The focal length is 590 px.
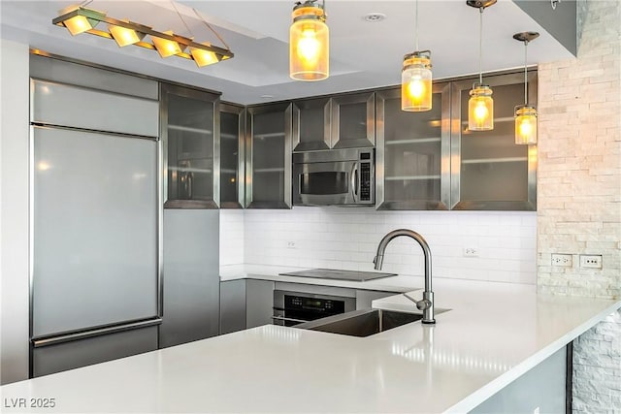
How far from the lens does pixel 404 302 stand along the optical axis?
3.19 meters

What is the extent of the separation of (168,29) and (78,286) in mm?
1653

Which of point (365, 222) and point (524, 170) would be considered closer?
point (524, 170)

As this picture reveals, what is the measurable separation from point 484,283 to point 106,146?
9.01 feet

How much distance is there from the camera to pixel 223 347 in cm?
211

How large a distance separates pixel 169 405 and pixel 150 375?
10.7 inches

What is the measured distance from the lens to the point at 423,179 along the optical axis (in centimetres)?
427

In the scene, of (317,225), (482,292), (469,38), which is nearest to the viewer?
(469,38)

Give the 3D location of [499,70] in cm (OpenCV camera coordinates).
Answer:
(124, -90, 386)

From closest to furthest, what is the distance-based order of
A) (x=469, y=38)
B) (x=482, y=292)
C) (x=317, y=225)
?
(x=469, y=38) < (x=482, y=292) < (x=317, y=225)

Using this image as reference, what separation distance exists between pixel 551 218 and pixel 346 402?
2.55m

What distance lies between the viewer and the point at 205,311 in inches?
177

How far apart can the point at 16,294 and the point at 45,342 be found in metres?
0.35

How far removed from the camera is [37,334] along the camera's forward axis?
11.1ft

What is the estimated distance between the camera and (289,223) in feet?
17.7

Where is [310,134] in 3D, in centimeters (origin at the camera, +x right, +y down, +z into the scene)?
(0, -60, 486)

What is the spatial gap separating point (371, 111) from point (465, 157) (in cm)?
84

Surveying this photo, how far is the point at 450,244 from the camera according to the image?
14.7 ft

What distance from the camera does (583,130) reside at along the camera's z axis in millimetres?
3494

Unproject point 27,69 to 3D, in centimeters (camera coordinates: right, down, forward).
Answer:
(-159, -77, 330)

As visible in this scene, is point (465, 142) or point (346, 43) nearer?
point (346, 43)

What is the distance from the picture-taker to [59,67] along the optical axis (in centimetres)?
349

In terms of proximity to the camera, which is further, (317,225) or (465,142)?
(317,225)
